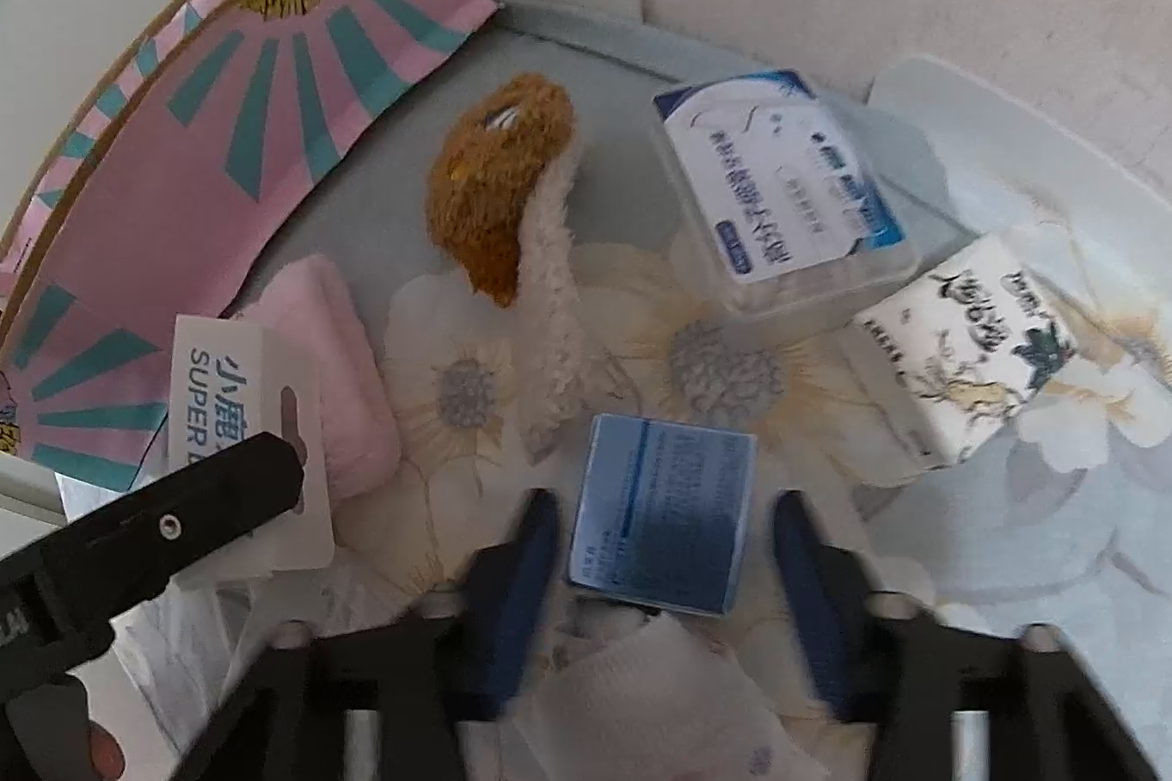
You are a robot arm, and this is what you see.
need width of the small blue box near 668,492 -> Approximately 3.0 centimeters
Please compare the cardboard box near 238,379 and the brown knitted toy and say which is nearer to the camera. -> The cardboard box
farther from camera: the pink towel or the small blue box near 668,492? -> The pink towel
